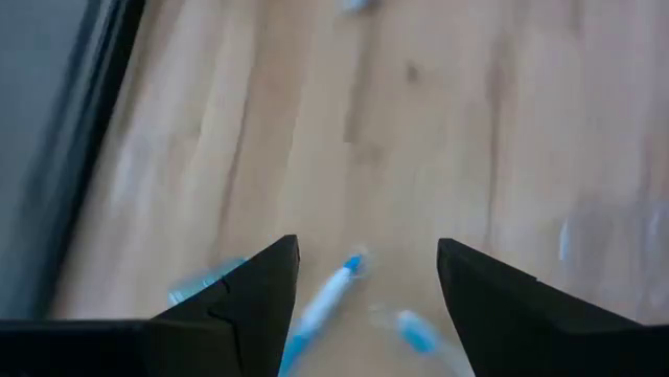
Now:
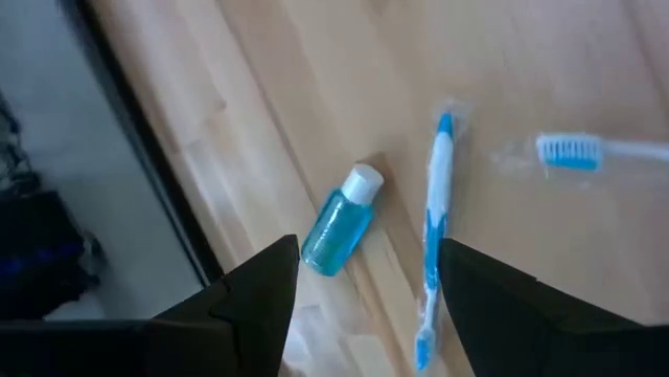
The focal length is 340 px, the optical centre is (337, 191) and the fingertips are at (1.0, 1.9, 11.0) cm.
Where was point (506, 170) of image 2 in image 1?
[374, 321]
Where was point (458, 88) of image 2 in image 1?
[373, 245]
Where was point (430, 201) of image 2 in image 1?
[310, 313]
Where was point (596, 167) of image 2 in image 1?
[425, 351]
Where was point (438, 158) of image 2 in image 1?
[334, 285]
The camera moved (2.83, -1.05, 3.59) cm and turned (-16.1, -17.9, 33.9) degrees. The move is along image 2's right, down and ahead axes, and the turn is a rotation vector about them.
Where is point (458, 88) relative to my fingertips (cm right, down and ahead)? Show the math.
In image 1: (373, 245)
Lens distortion: small
With the camera's turn undone = (373, 245) rotated by (16.1, 17.9, -33.9) degrees = (481, 89)
Shift in x = 481 - 458 = 23 px
Pixels from centre = 481 - 337 = 144 px
Depth = (focal length · move right - pixels from centre · move ahead) / shift = (340 · 2.83 - 144 · 3.59) / 23 = (962.2 - 516.96) / 23 = 445.24 / 23 = 19.4 cm
Right of the camera = (x - centre x) · depth / focal length = (458 - 337) · 19.4 / 340 = 6.9 cm
Down from the camera = (y - centre y) · depth / focal length = (88 - 191) · 19.4 / 340 = -5.9 cm
Offset = (right, down, depth) - fingertips = (6.9, -5.9, 19.4) - (1.0, 1.9, 11.0) = (5.9, -7.8, 8.4) cm
Would the fingertips close on that exact spot? no
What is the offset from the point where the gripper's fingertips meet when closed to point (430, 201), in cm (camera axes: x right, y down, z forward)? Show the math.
In image 1: (310, 313)
Lens distortion: small
With the camera's turn undone = (310, 313) rotated by (16.1, 17.9, -33.9) degrees = (456, 184)
Shift in x = 456 - 430 = 26 px
Pixels from centre = 456 - 337 = 119 px
Depth = (focal length · move right - pixels from centre · move ahead) / shift = (340 · 2.83 - 119 · 3.59) / 26 = (962.2 - 427.21) / 26 = 534.99 / 26 = 20.6 cm
Right of the camera = (x - centre x) · depth / focal length = (430 - 337) · 20.6 / 340 = 5.6 cm
Down from the camera = (y - centre y) · depth / focal length = (201 - 191) · 20.6 / 340 = 0.6 cm
Offset = (right, down, depth) - fingertips = (5.6, 0.6, 20.6) - (1.0, 1.9, 11.0) = (4.6, -1.3, 9.6) cm
Would the fingertips close on that exact spot? no
